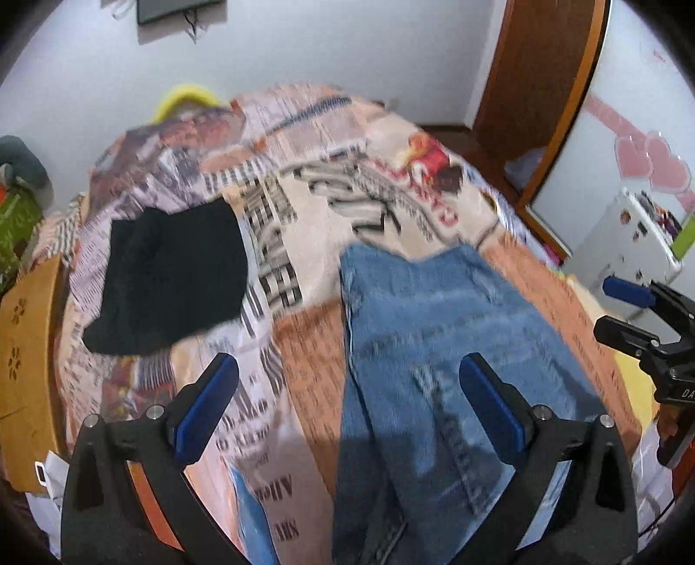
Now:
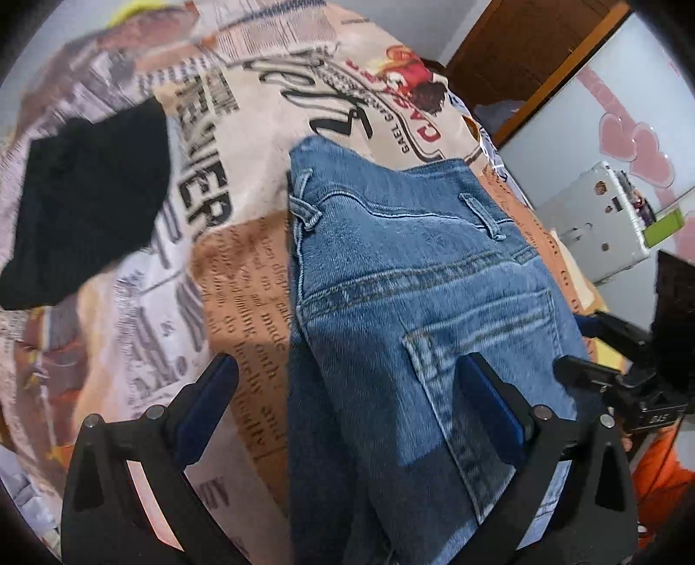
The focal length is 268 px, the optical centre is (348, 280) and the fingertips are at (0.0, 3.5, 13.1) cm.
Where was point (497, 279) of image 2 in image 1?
[482, 333]
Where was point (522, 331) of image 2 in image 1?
[508, 363]
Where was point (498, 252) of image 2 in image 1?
[487, 312]
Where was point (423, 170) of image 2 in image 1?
[437, 258]
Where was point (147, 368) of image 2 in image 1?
[233, 408]
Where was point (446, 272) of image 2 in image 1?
[444, 330]
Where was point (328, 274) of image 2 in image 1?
[367, 337]
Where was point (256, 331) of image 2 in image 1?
[322, 378]
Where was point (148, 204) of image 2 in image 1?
[233, 289]
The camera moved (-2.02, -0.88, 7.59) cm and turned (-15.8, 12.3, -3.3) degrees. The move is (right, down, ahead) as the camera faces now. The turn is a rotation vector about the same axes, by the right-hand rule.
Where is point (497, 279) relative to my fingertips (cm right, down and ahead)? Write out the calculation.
Match in image 1: (482, 333)
Lens distortion: noticeable, but triangulation still works here
With the camera's turn undone = (482, 333) rotated by (15.8, -12.3, 3.3) degrees = (413, 262)
Disparity in x = 413 - 497 = -84 px
Pixels from centre = 413 - 348 = 65 px
Depth = (focal length · move right - pixels from centre · move ahead) / disparity = (268 · (-2.02) - 65 · 7.59) / (-84) = (-541.36 - 493.35) / (-84) = -1034.71 / (-84) = 12.3 cm
Right of the camera ≈ 7.7 cm
Down from the camera ≈ 0.0 cm
Offset = (right, down, depth) - fingertips = (7.7, 0.0, 12.3) - (0.0, 3.5, 13.1) = (7.7, -3.5, -0.8) cm
Between the fingers? no
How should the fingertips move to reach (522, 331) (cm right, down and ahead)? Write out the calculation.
Match in image 1: (508, 363)
Lens distortion: noticeable, but triangulation still works here
With the camera's turn undone = (508, 363) rotated by (15.8, -12.3, 3.3) degrees = (430, 289)
Disparity in x = 430 - 522 = -92 px
Pixels from centre = 430 - 348 = 82 px
Depth = (focal length · move right - pixels from centre · move ahead) / disparity = (268 · (-2.02) - 82 · 7.59) / (-92) = (-541.36 - 622.38) / (-92) = -1163.74 / (-92) = 12.6 cm
Right of the camera ≈ 9.8 cm
Down from the camera ≈ 2.9 cm
Offset = (right, down, depth) - fingertips = (9.8, 2.9, 12.6) - (0.0, 3.5, 13.1) = (9.8, -0.6, -0.5) cm
Between the fingers? no
